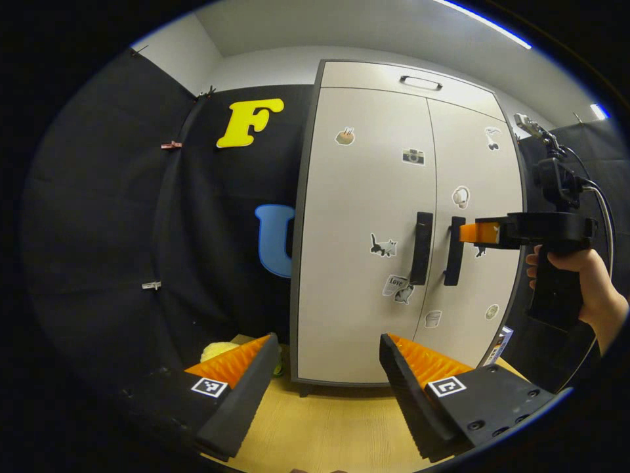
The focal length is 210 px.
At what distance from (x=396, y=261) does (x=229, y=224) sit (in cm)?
68.2

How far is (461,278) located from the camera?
13.80 inches

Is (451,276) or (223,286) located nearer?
(451,276)

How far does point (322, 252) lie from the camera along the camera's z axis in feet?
1.290

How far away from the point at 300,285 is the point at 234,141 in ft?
2.526

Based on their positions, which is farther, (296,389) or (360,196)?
(296,389)

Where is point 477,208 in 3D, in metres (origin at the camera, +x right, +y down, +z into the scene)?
(0.337, -0.069, 0.339)

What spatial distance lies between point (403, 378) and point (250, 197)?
2.707 feet

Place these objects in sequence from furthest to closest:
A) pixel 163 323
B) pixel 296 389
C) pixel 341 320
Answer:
pixel 163 323 → pixel 296 389 → pixel 341 320

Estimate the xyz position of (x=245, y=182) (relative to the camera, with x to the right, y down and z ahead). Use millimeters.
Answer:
(-286, -247, 798)

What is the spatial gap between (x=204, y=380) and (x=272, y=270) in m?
0.747

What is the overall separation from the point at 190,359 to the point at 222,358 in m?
1.185

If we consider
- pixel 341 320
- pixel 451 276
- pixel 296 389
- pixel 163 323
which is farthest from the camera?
pixel 163 323

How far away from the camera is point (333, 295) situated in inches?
15.60

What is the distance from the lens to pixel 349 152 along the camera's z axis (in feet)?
1.230

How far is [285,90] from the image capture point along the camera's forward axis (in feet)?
2.499

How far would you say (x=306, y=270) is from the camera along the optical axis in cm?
40.0

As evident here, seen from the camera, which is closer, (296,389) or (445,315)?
(445,315)

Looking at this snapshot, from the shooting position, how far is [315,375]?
41.8cm

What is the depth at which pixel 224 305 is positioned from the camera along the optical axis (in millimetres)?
846

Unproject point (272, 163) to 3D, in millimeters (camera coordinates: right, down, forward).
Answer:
(-172, -328, 783)

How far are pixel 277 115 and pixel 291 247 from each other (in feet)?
2.129

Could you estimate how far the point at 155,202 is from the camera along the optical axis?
72.4 cm
